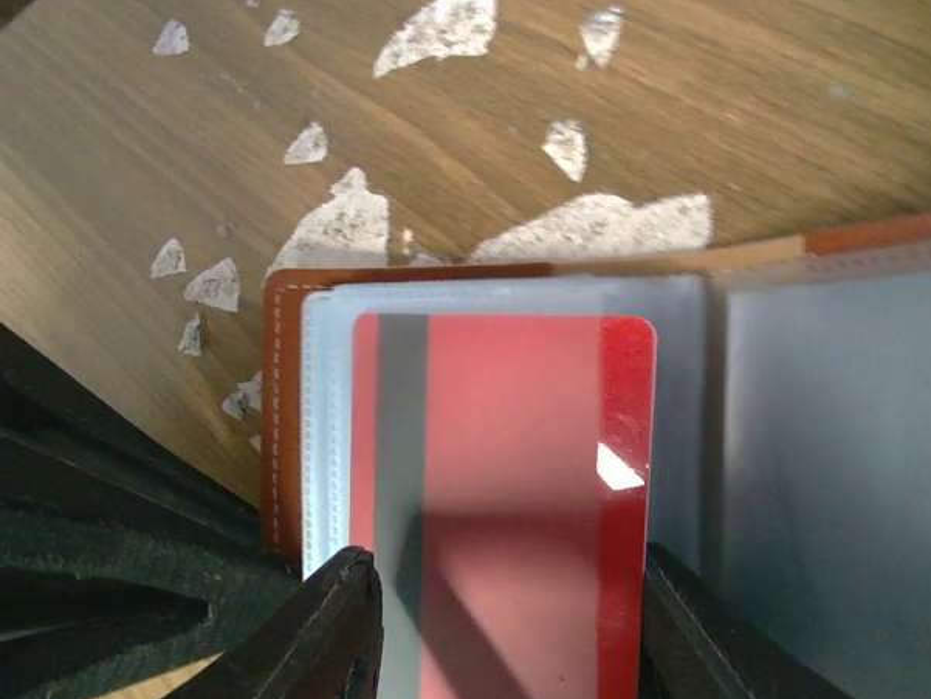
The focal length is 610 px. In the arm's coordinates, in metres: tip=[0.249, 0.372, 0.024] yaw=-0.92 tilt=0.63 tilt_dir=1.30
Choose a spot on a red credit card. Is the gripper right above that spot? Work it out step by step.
Red credit card: pixel (501, 430)
Where the gripper would land: (501, 579)
Offset right in the image ≈ 0.004 m
Offset up in the image ≈ 0.025 m
Image right, in the arm's axes = (cos(yaw), sin(yaw)) = (cos(-0.92), sin(-0.92)) = (0.606, -0.796)
Image up, in the arm's axes = (-sin(yaw), cos(yaw)) = (0.796, 0.606)
Move = offset right · image right + offset up · image up = 0.004 · (0.606, -0.796) + 0.025 · (0.796, 0.606) = (0.022, 0.012) m
Target = tip + move = (0.249, 0.372) + (0.022, 0.012) = (0.271, 0.384) m
Distance to move = √(0.022² + 0.012²) = 0.025 m
Lined up (within 0.02 m)? 0.025 ≥ 0.02, so no
